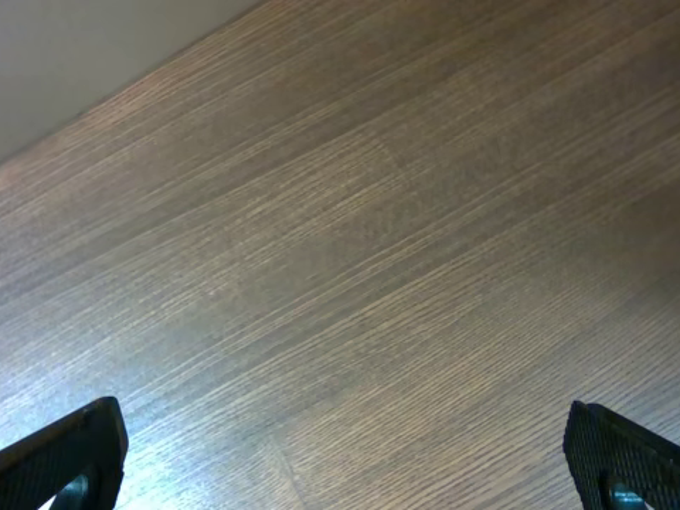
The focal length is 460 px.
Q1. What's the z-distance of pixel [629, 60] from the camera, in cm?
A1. Around 33.1 centimetres.

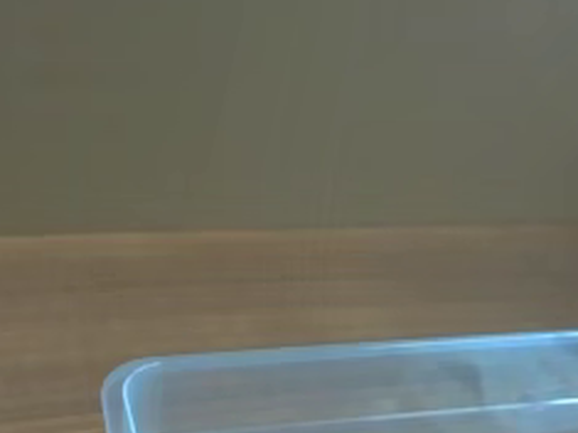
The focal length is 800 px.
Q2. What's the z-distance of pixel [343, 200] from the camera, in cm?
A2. Around 67.9 centimetres.

